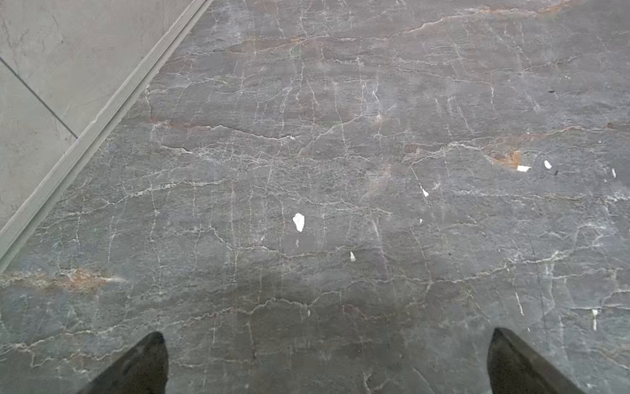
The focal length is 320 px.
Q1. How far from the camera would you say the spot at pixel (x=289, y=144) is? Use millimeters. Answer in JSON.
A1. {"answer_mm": 203}

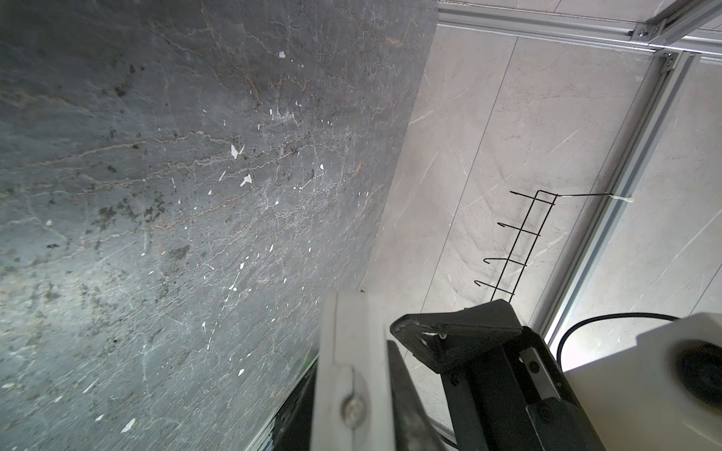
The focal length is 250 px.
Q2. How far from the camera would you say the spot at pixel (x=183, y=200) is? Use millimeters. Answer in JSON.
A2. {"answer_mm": 152}

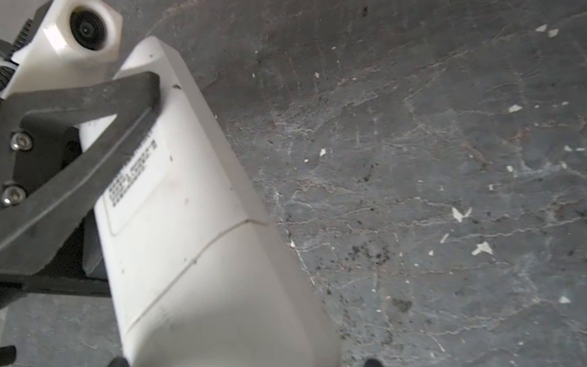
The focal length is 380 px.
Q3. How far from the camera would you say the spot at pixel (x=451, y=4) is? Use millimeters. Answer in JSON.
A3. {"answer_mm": 302}

